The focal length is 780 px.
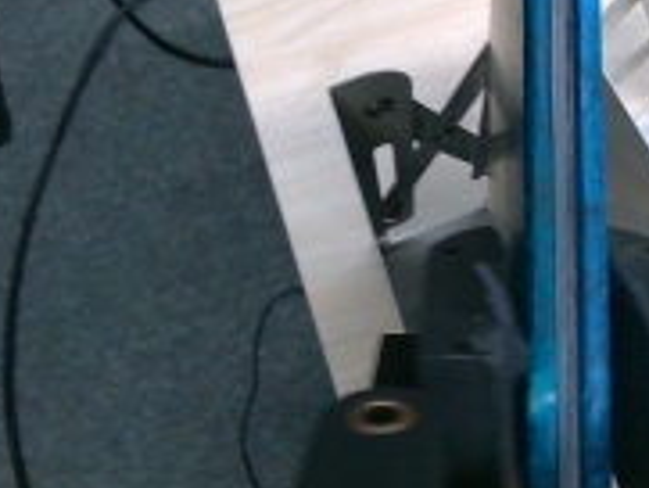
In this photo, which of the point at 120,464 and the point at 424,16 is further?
the point at 120,464

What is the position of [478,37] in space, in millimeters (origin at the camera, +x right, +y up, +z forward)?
(80, 106, 394)

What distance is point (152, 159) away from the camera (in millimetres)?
1086

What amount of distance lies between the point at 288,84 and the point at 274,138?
0.029 m

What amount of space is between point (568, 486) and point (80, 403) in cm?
101.2

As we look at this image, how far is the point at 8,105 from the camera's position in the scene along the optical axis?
1.131 m

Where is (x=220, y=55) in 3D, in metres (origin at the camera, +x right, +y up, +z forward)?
(-0.136, 0.257, 1.109)

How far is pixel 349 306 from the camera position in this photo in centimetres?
36.9

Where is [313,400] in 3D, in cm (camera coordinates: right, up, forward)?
(-0.9, -19.3, 98.4)

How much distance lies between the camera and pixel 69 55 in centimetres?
113.8

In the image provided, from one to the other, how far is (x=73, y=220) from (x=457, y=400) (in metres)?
1.055

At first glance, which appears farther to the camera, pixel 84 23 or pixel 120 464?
pixel 84 23

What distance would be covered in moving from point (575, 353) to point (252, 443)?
0.938 metres

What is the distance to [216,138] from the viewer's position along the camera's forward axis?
108.1 centimetres

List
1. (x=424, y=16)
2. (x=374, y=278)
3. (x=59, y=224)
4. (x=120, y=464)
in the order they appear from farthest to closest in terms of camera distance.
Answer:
1. (x=59, y=224)
2. (x=120, y=464)
3. (x=424, y=16)
4. (x=374, y=278)

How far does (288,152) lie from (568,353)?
1.047ft

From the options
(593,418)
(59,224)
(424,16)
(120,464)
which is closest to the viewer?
(593,418)

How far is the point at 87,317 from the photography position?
1.047 metres

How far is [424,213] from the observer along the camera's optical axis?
368mm

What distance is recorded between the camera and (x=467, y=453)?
77 mm

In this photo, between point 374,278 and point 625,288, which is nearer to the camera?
point 625,288

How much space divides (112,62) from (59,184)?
0.181 m

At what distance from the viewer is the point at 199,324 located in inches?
40.39
